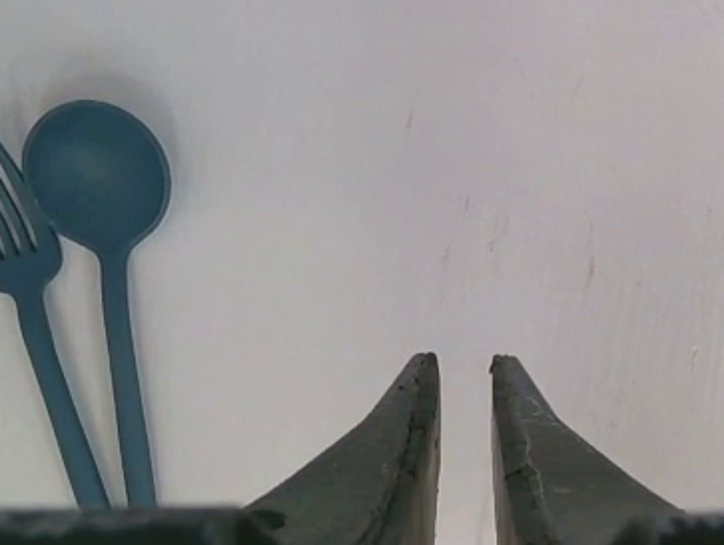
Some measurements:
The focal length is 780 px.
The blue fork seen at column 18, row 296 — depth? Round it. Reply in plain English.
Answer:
The range from the camera to the blue fork seen at column 18, row 296 is 25 cm.
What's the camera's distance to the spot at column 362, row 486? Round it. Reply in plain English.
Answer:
Along the camera's viewing axis, the spot at column 362, row 486 is 9 cm out.
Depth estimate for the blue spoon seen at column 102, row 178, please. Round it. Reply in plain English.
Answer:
The camera depth at the blue spoon seen at column 102, row 178 is 24 cm.
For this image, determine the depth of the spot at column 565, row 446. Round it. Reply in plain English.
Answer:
Seen from the camera, the spot at column 565, row 446 lies at a depth of 10 cm.
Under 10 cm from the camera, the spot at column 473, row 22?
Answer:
no
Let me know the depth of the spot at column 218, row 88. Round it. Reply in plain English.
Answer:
In this image, the depth of the spot at column 218, row 88 is roughly 26 cm.
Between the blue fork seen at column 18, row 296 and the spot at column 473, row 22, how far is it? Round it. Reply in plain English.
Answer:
In the real scene, the spot at column 473, row 22 and the blue fork seen at column 18, row 296 are separated by 17 cm, point to point.
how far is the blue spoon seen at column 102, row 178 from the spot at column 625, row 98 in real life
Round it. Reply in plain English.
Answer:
In the real scene, the spot at column 625, row 98 and the blue spoon seen at column 102, row 178 are separated by 17 cm, point to point.
